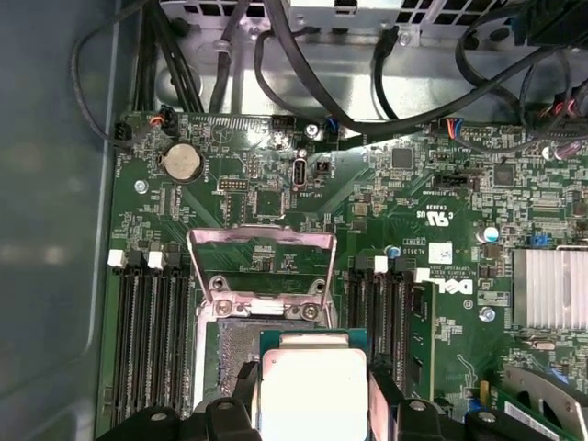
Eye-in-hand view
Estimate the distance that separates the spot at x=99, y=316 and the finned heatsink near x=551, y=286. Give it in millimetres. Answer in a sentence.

I'd say 243 millimetres.

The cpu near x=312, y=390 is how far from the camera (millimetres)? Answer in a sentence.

Its depth is about 142 millimetres.

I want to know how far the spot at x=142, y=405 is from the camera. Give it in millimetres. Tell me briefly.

Somewhere near 195 millimetres.

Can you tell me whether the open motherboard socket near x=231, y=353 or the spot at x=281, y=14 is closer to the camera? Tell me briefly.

Should be the spot at x=281, y=14.

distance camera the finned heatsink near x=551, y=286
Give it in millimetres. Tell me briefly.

Depth: 190 millimetres.

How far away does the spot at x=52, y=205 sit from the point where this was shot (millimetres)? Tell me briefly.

158 millimetres, roughly.

